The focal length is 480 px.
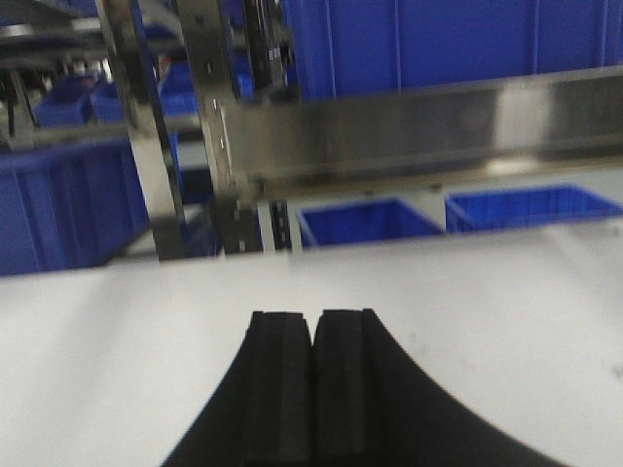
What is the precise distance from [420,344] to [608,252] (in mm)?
246

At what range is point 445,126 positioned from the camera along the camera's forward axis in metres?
0.49

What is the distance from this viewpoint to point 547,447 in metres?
0.29

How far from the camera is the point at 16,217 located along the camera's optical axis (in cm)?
63.7

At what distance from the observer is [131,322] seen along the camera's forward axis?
0.47 meters

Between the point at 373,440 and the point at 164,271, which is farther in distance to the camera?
the point at 164,271

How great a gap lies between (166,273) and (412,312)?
27.7 cm

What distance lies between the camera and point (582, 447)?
0.950 feet

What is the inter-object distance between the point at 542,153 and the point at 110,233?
627mm

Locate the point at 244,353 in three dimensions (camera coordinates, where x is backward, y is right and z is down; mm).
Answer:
(-95, -13, 26)

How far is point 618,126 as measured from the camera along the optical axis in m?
0.49

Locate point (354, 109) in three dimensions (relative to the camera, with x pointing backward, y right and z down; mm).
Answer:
(-487, 45, -113)

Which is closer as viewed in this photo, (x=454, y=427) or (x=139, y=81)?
(x=454, y=427)

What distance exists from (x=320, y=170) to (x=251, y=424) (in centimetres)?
44.4

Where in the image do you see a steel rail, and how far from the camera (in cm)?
[419, 127], 49.1 cm

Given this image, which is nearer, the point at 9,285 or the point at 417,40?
the point at 417,40

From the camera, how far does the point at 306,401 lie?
8.2 cm

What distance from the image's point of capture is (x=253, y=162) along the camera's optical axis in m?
0.51
